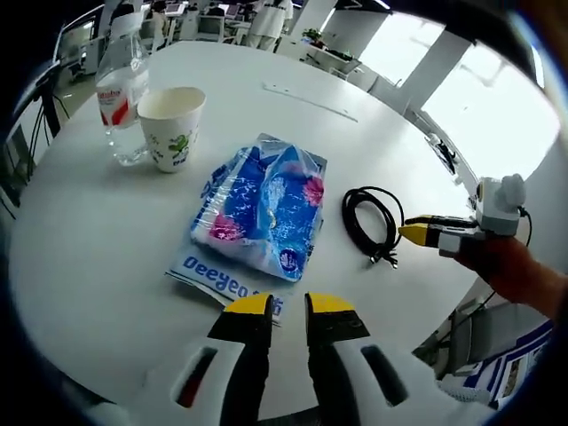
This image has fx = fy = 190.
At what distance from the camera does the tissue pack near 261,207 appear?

15.9 centimeters

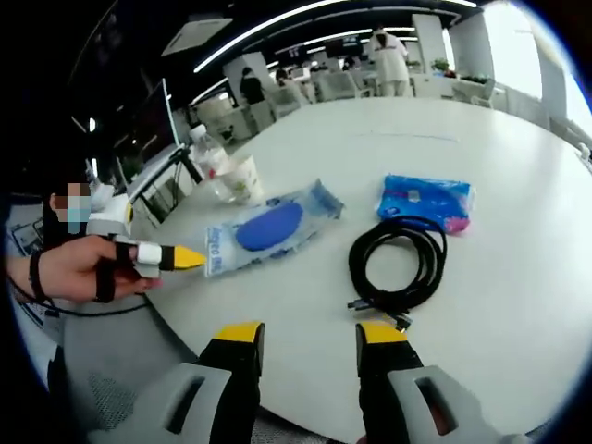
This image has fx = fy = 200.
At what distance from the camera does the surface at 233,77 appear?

314.6 centimeters

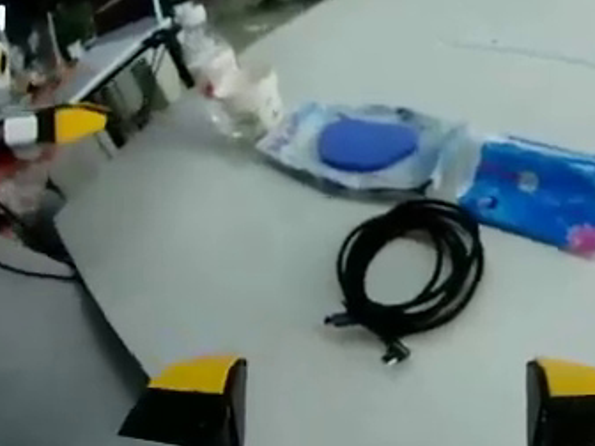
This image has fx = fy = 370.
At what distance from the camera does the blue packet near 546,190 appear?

25.1 centimeters

